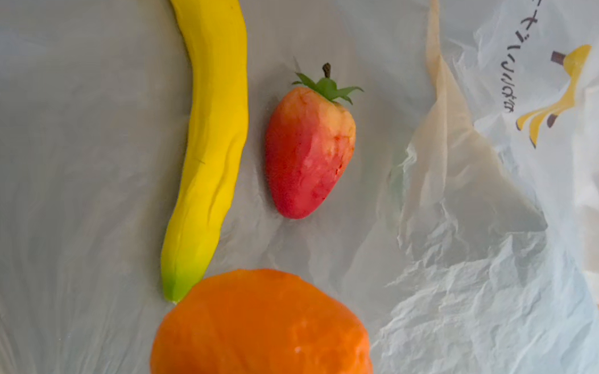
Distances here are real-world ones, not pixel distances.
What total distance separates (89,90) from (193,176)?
5.9cm

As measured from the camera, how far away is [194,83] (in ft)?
0.655

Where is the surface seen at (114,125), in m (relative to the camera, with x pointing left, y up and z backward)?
(0.089, 0.027, -0.175)

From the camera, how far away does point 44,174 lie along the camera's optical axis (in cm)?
15.2

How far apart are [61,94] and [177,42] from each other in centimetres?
6.7

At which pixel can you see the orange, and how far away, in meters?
[259,345], 0.077 meters

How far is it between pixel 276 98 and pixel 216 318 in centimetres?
18.4

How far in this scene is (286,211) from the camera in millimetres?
232

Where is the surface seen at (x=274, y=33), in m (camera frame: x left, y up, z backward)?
(0.018, 0.091, -0.248)

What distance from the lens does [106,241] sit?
169 mm

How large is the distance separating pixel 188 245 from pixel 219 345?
0.107m

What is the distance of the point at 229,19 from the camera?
7.62 inches

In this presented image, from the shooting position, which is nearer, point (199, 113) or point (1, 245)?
point (1, 245)

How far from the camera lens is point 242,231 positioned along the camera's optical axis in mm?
224

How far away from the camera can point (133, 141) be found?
182 millimetres

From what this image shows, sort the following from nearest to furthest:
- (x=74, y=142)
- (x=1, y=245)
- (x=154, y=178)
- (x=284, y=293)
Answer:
(x=284, y=293) < (x=1, y=245) < (x=74, y=142) < (x=154, y=178)

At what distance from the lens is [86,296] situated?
0.531 ft

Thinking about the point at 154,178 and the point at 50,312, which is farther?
the point at 154,178
